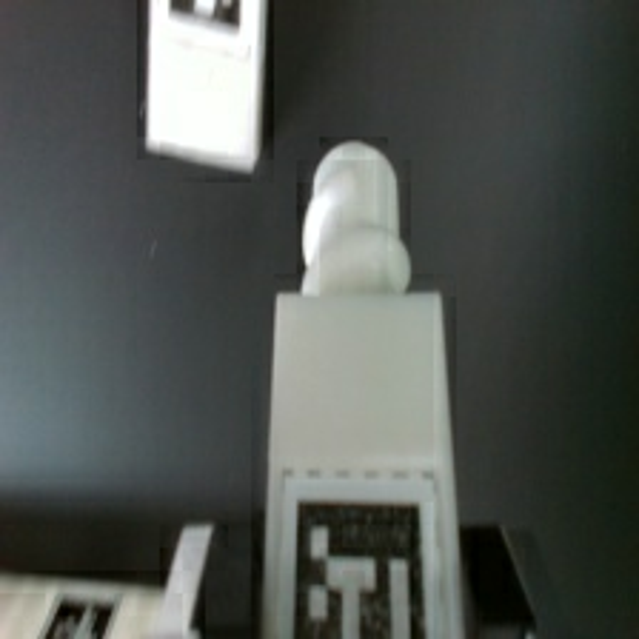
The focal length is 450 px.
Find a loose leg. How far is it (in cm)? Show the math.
Pixel: (206, 81)
Edge pixels: (145, 82), (259, 87)
Size in pixels = sqrt((259 - 145)^2 + (87 - 82)^2) = 114 px
Actual size: about 3.2 cm
Depth = focal length * actual size / size in pixels = 450 * 3.2 / 114 = 12.6 cm
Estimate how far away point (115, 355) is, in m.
0.17
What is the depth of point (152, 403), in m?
0.17
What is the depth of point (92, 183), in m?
0.16
